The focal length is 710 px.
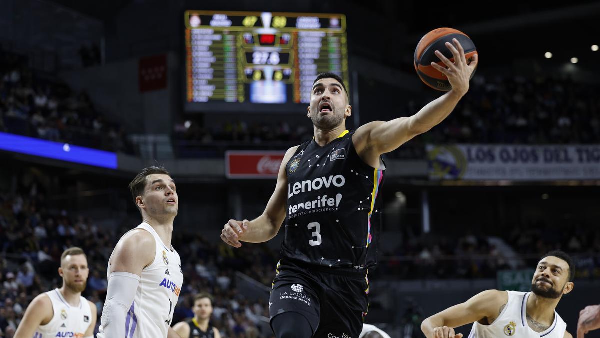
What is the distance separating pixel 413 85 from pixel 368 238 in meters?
27.2

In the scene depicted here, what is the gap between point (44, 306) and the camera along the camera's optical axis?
681 cm

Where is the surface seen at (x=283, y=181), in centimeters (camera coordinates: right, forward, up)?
(-12, 491, -8)

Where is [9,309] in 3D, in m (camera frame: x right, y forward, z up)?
(-5.05, 12.36, -2.43)

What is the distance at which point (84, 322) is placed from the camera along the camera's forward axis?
7.11m

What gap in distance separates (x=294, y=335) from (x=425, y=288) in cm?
1784

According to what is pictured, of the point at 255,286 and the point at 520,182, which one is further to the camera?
the point at 520,182

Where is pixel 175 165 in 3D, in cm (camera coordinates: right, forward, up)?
(-422, 2419, 10)

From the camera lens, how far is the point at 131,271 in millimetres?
4414

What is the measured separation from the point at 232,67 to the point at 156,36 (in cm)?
658

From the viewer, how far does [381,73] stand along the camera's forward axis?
29516mm

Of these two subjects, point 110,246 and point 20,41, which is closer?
point 110,246

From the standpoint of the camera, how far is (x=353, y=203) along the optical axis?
435cm

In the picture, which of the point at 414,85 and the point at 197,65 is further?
the point at 414,85

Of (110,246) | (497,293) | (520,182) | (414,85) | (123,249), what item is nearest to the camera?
(123,249)

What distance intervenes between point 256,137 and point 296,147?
19.7m

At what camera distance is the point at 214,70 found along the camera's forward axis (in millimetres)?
22844

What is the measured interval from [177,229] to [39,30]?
9.49m

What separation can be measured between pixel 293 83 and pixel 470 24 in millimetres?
10709

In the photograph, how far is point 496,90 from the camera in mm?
28797

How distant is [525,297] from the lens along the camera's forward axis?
566 centimetres

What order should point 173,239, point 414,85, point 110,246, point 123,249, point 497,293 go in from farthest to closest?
point 414,85, point 173,239, point 110,246, point 497,293, point 123,249

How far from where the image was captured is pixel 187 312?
15070 millimetres
